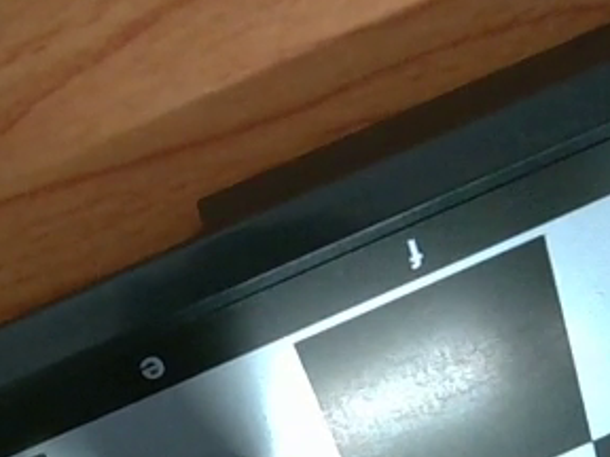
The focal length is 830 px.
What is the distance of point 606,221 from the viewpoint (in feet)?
0.33

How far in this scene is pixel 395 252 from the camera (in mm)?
95

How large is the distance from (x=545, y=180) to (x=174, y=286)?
43 millimetres

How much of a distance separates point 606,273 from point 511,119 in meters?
0.02

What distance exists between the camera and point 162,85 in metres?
0.10

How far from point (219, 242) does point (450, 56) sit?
3.9 cm

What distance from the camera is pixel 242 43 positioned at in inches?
3.95

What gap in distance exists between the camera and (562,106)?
0.314 feet

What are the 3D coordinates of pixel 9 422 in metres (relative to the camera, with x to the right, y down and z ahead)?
(-0.033, 0.022, 0.089)

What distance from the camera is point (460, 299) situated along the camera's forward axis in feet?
0.32

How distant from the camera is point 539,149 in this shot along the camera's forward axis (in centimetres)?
9.5

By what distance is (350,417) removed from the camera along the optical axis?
100mm

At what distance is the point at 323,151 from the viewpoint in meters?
0.10

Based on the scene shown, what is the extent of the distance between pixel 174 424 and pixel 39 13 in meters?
0.05

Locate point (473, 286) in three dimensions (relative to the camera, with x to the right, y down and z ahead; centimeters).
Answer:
(1.9, 0.7, 9.8)

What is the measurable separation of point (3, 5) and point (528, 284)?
6.8cm

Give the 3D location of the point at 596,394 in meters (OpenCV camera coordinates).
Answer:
(0.037, 0.021, 0.108)
